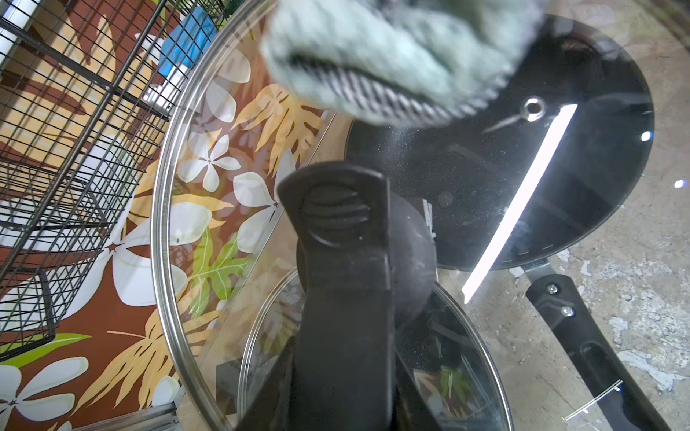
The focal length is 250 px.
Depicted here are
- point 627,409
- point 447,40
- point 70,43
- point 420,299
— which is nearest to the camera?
point 447,40

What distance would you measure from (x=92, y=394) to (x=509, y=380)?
24.60 inches

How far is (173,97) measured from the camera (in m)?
0.23

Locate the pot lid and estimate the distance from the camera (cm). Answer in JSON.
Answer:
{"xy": [219, 194], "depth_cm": 43.7}

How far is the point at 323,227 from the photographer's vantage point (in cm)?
7.9

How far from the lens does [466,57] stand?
6.0cm

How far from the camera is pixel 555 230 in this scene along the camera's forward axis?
0.23 m

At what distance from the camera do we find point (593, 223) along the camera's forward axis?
0.22m

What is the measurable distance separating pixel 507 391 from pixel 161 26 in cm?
57.5

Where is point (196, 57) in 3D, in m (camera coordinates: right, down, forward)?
(-0.142, -0.142, 0.232)

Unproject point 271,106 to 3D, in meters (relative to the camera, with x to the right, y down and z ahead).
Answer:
(-0.137, -0.190, 0.455)

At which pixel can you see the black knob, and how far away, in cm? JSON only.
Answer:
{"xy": [410, 258], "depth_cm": 9.6}

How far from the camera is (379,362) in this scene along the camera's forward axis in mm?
69

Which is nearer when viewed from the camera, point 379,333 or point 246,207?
point 379,333

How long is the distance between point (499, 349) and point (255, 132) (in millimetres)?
475

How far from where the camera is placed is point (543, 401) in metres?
0.26

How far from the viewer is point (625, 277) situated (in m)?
0.26

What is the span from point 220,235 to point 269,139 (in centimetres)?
19.7

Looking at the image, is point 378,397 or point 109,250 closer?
point 378,397
